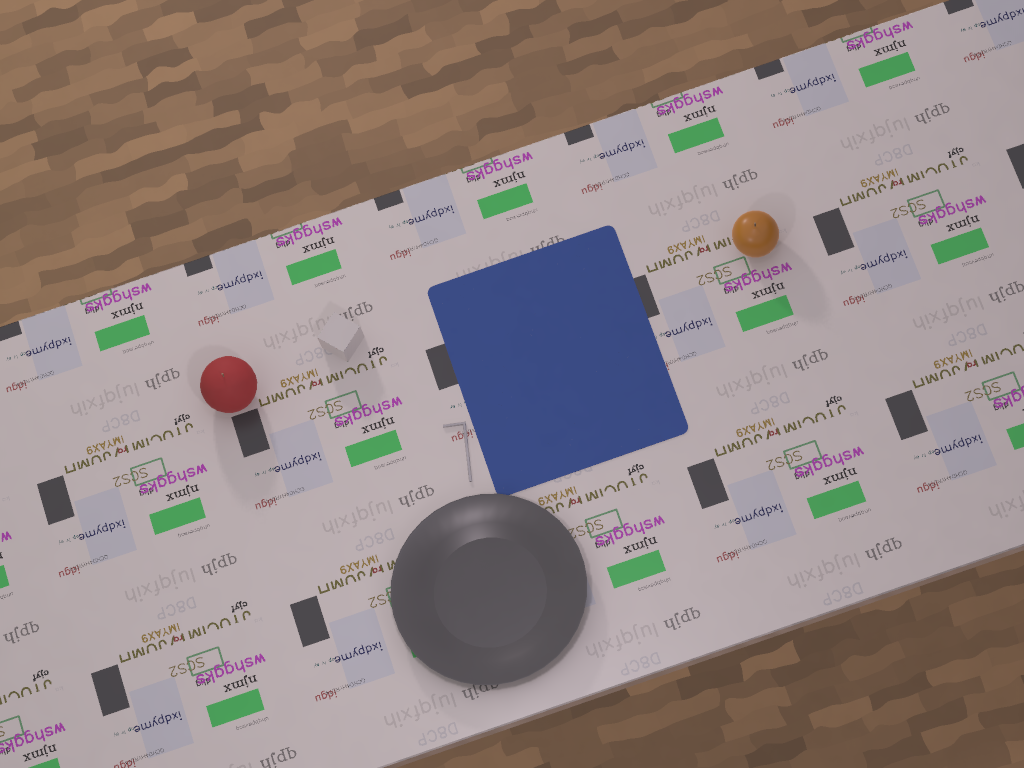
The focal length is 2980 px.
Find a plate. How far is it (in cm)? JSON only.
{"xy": [488, 589], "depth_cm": 401.6}
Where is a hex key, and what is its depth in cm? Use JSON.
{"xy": [466, 445], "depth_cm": 408.5}
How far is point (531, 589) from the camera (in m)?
4.010
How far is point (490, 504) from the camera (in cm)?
403.8
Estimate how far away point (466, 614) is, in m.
4.007
